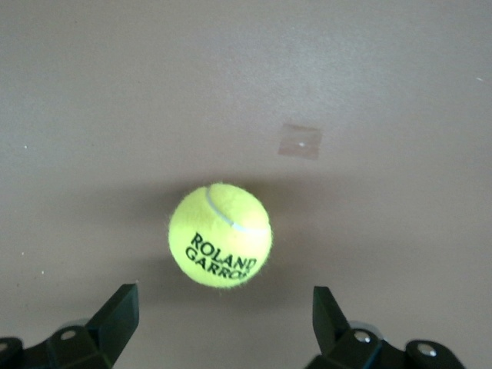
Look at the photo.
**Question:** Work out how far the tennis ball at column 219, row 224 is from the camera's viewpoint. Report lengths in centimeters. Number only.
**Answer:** 17.3

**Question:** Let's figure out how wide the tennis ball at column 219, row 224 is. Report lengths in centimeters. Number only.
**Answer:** 6.6

